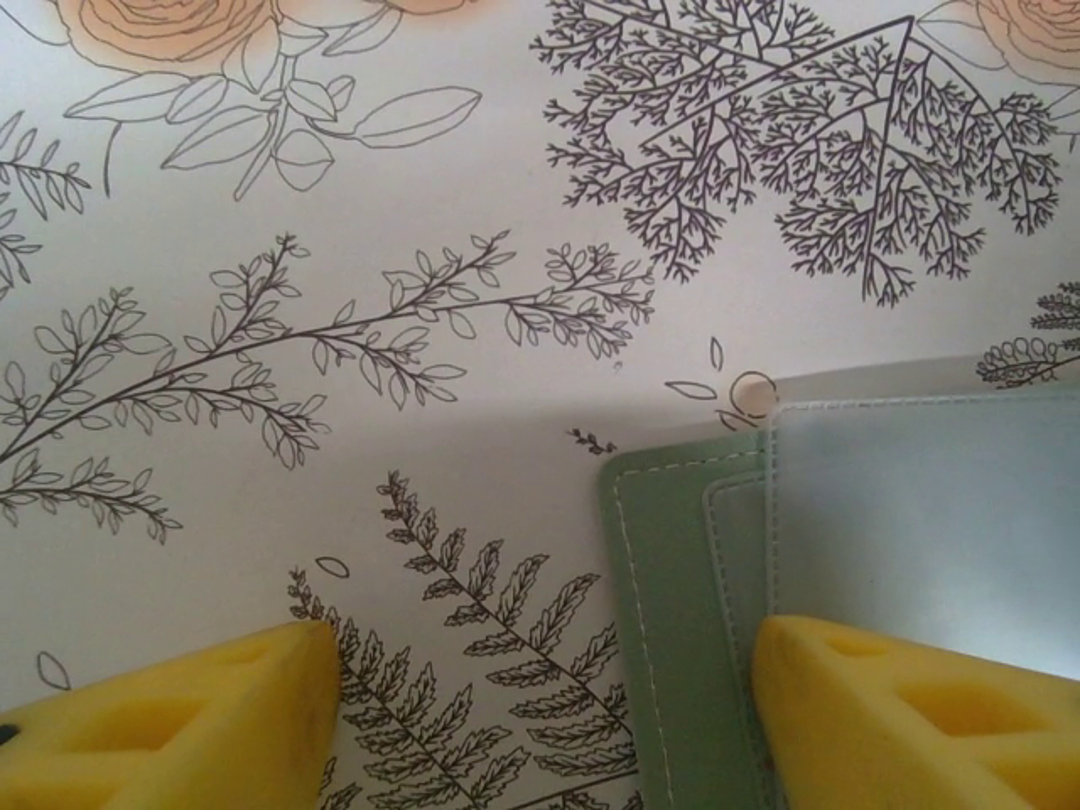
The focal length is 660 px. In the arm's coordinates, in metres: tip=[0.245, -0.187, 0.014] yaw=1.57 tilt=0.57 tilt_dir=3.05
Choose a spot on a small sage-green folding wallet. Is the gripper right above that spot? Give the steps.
Small sage-green folding wallet: at (913, 518)
Where the gripper would land: (557, 642)
Offset right in the picture ≈ 0.055 m
Offset up in the picture ≈ 0.017 m
Picture right, in the arm's axes = (cos(yaw), sin(yaw)) = (cos(1.57), sin(1.57)) = (0.001, 1.000)
Picture up, in the arm's axes = (-sin(yaw), cos(yaw)) = (-1.000, 0.001)
Move = offset right × picture right + offset up × picture up = 0.055 × (0.001, 1.000) + 0.017 × (-1.000, 0.001) = (-0.017, 0.055) m
Goal = tip + move = (0.245, -0.187) + (-0.017, 0.055) = (0.228, -0.132) m
Length of the move = √((-0.017)² + 0.055²) = 0.058 m
Lined up (within 0.02 m)? 0.058 ≥ 0.02, so no
